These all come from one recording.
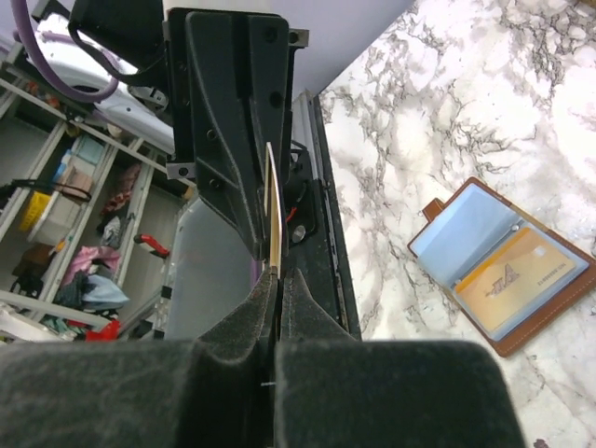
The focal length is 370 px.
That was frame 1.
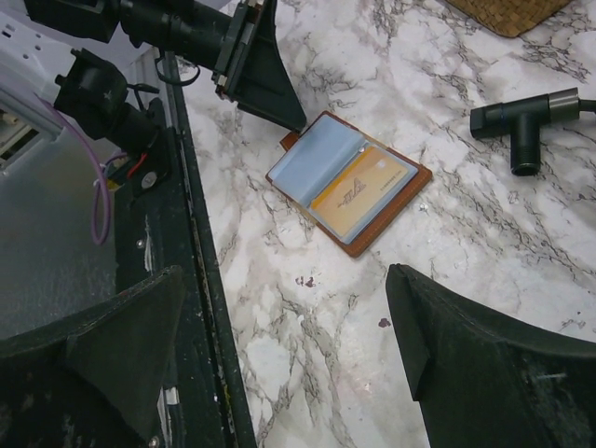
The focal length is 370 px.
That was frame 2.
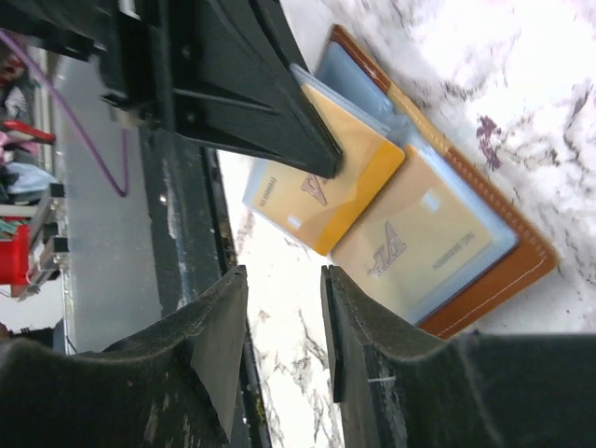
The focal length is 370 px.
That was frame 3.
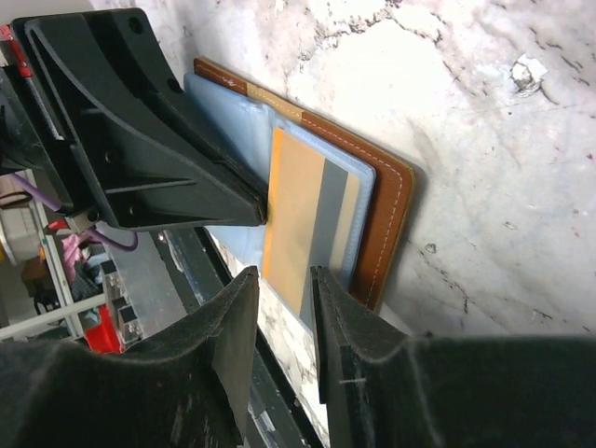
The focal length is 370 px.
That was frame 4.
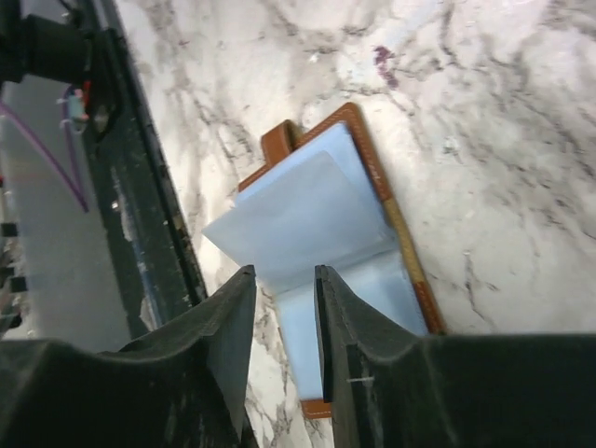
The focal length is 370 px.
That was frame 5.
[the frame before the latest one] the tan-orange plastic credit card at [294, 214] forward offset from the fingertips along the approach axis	1 inch
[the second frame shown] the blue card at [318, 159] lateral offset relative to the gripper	right: 1 inch
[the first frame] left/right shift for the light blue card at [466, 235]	right: 7 inches
